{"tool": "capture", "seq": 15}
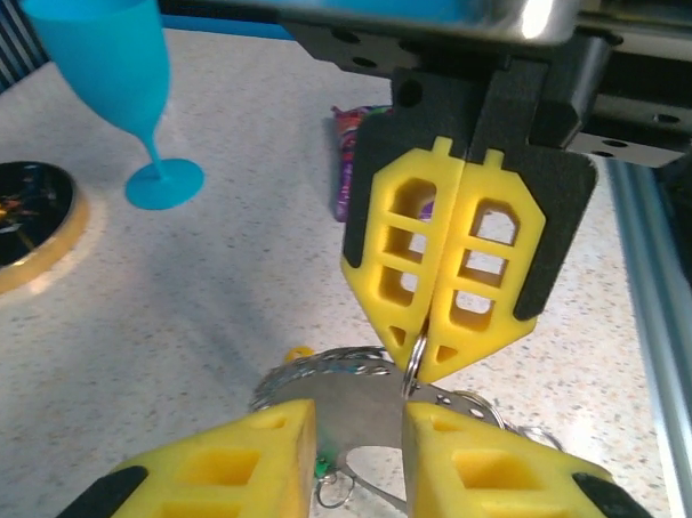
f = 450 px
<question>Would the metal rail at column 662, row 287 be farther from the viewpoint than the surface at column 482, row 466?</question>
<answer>Yes.</answer>
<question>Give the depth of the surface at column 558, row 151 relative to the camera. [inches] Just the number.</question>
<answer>3.4</answer>
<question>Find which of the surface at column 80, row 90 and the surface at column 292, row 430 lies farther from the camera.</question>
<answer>surface at column 80, row 90</answer>
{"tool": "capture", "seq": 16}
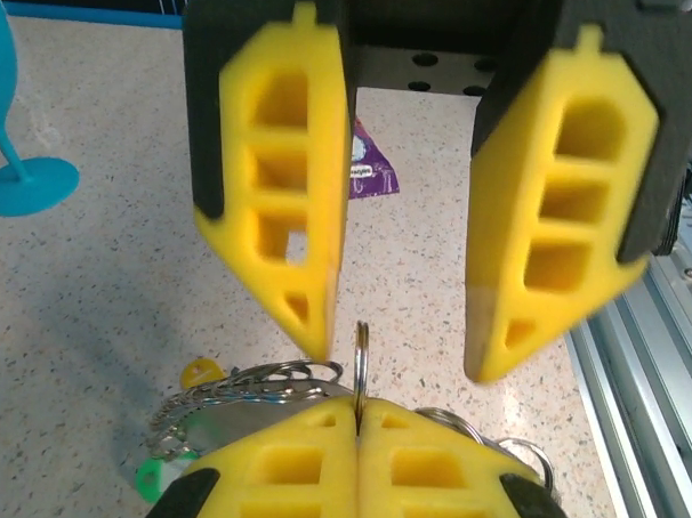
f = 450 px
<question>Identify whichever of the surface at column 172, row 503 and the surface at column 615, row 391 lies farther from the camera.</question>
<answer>surface at column 615, row 391</answer>
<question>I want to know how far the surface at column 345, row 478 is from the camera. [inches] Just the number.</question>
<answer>2.5</answer>
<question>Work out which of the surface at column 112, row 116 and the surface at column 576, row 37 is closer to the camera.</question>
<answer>surface at column 576, row 37</answer>
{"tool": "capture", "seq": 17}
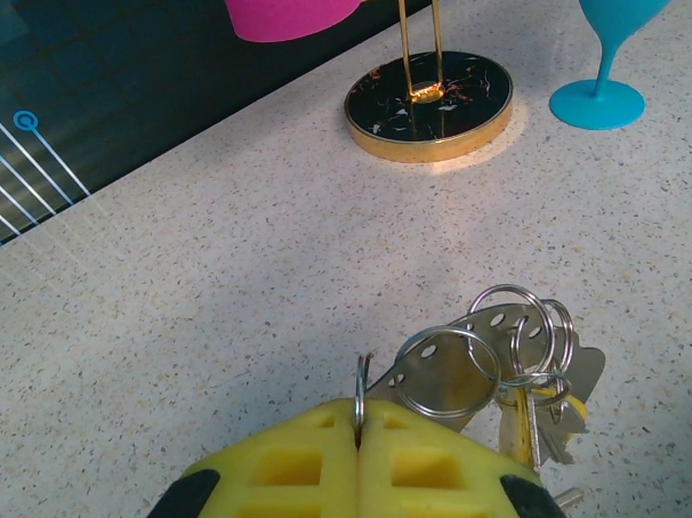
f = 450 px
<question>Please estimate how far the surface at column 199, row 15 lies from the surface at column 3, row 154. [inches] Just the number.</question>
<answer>8.7</answer>
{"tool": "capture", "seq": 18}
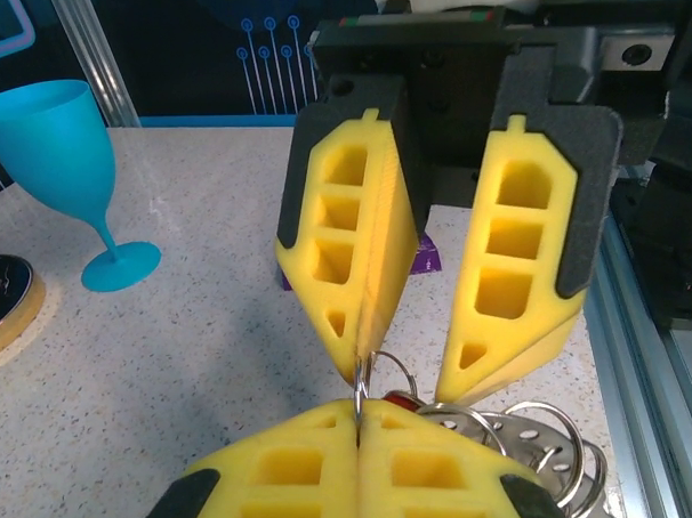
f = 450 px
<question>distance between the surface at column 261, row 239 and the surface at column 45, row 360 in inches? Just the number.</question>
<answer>8.2</answer>
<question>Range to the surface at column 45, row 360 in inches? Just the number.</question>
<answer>13.8</answer>
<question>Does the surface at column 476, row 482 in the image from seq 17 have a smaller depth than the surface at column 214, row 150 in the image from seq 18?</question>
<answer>Yes.</answer>
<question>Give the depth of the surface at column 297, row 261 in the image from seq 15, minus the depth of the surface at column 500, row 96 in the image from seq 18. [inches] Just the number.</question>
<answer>10.5</answer>
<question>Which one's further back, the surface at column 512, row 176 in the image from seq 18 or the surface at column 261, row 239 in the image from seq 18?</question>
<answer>surface at column 261, row 239 in the image from seq 18</answer>
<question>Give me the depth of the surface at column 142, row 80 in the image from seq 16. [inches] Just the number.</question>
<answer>19.4</answer>
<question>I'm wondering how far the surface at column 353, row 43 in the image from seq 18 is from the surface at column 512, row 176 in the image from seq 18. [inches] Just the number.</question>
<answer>2.1</answer>
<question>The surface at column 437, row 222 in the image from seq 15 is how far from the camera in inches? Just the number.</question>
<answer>4.0</answer>
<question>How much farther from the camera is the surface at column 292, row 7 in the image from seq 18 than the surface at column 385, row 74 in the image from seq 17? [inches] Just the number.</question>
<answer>7.0</answer>
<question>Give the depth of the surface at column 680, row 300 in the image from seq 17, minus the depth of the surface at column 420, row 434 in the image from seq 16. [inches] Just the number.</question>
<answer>7.3</answer>
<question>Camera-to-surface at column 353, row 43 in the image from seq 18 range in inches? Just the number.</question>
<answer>4.5</answer>
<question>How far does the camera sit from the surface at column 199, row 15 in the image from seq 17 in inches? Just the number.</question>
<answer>17.1</answer>
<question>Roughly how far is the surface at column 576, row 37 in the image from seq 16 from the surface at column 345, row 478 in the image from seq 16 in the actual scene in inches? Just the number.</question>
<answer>2.9</answer>
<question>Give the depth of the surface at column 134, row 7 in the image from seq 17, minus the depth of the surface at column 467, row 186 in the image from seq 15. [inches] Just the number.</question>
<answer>12.0</answer>
